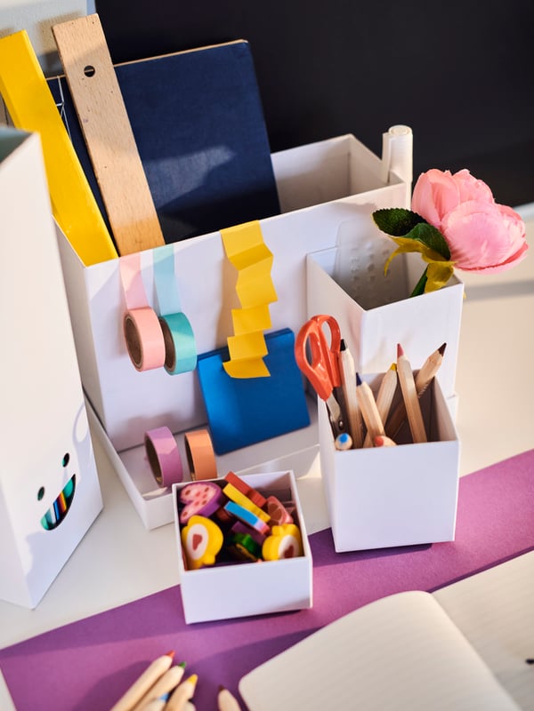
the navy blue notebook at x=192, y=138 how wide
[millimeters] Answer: I'd estimate 172 mm.
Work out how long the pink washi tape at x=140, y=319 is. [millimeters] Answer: Approximately 94 mm.
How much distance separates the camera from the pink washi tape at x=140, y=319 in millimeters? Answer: 1120 mm.
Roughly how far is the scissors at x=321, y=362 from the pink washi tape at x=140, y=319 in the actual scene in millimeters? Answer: I get 151 mm.
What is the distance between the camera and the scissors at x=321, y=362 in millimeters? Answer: The scissors at x=321, y=362 sits about 1092 mm away.
